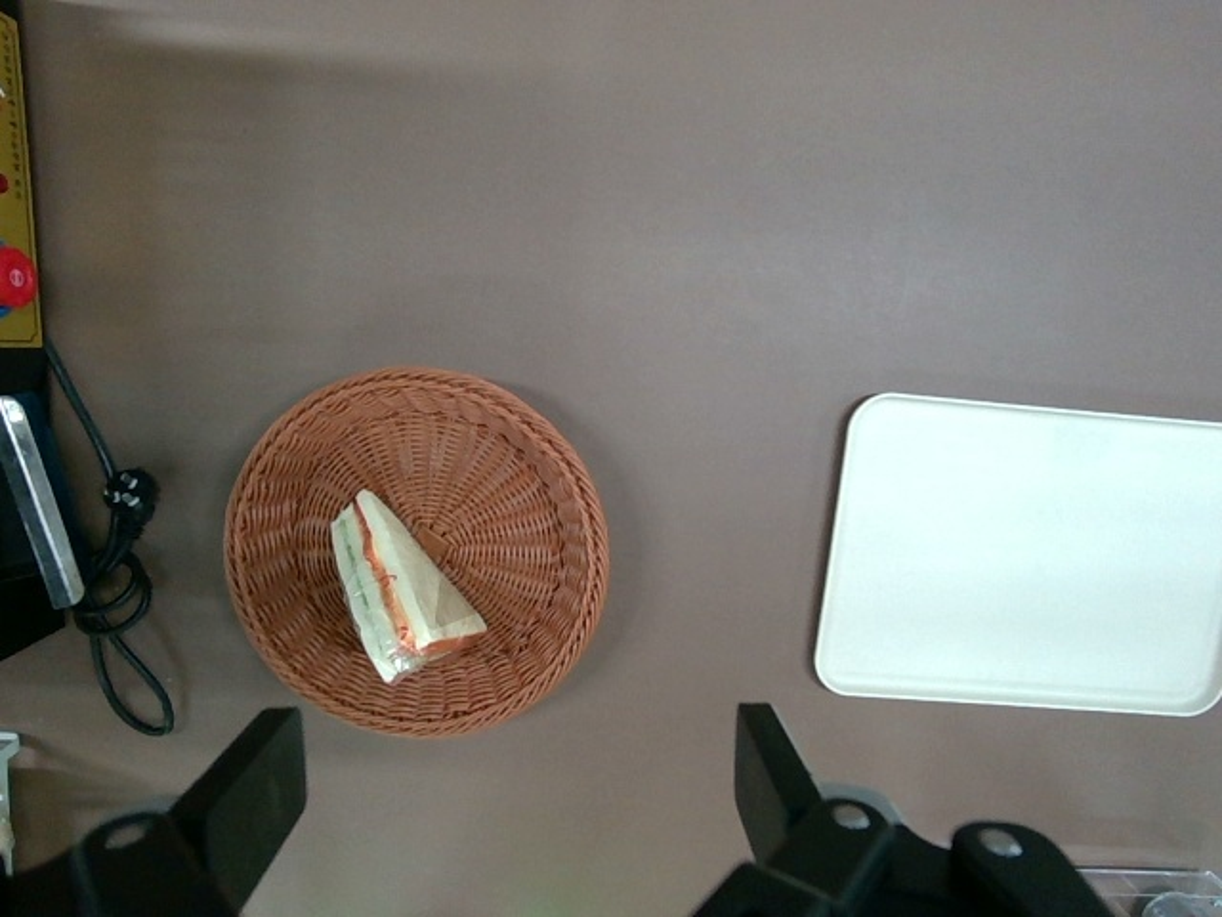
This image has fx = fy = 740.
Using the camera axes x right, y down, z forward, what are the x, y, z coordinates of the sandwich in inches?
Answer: [-6.1, 3.4, 20.6]
